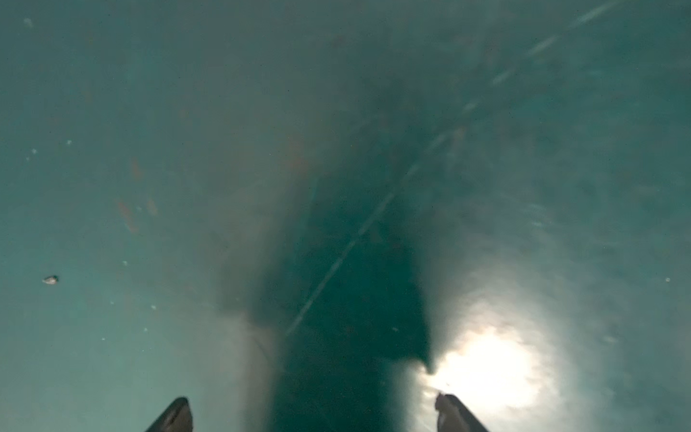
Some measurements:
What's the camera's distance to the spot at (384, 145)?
0.090 meters
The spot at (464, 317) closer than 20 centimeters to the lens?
yes
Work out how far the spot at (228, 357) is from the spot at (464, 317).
0.084 meters
